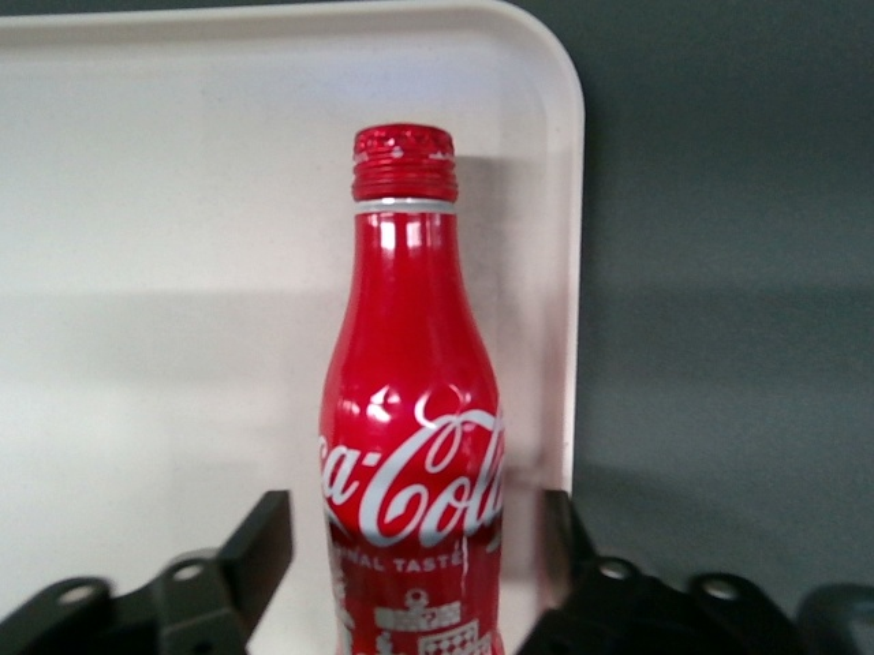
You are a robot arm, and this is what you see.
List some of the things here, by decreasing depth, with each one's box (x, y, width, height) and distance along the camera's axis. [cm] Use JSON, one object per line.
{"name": "white plastic tray", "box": [0, 1, 583, 654], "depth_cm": 18.6}
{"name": "red Coca-Cola bottle", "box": [320, 124, 184, 531], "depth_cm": 12.4}

